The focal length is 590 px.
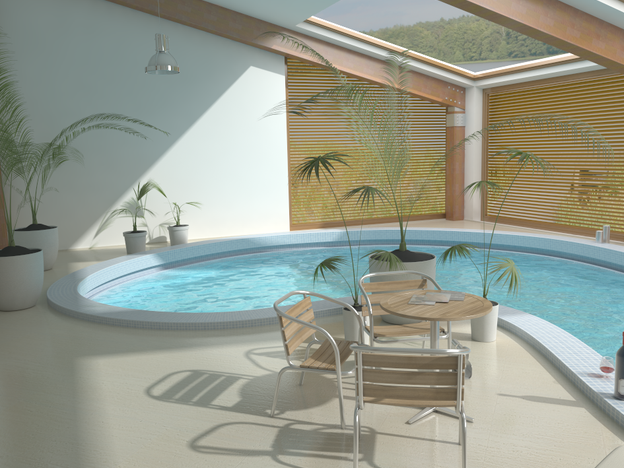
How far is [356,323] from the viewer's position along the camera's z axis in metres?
5.05

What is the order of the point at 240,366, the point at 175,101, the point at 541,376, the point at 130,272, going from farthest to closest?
the point at 175,101, the point at 130,272, the point at 240,366, the point at 541,376

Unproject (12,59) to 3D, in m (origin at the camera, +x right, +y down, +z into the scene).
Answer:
(-5.21, -3.04, 10.12)

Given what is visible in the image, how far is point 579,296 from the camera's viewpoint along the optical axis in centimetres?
767

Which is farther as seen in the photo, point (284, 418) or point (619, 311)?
point (619, 311)

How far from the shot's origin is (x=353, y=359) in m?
4.81

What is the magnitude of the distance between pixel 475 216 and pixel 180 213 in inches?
270

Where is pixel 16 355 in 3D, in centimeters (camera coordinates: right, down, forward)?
(-259, 106, 509)

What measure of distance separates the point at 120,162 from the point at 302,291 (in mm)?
7941

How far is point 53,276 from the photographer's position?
8.49 m

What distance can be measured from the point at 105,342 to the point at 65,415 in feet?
5.04

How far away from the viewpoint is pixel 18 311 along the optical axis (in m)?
6.57

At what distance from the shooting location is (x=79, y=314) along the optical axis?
6179 mm

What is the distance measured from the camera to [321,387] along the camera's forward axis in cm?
424

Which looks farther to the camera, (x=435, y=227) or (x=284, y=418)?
(x=435, y=227)

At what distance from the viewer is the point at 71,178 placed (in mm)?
10720

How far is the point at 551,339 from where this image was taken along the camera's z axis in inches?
194

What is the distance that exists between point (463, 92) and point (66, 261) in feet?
30.3

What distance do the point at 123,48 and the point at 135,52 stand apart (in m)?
0.22

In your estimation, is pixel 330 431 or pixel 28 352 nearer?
pixel 330 431

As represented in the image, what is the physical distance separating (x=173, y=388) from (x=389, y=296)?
173 centimetres

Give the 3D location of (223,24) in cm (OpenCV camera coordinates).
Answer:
(-169, -400, 1116)

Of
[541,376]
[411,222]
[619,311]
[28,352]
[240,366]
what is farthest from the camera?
[411,222]
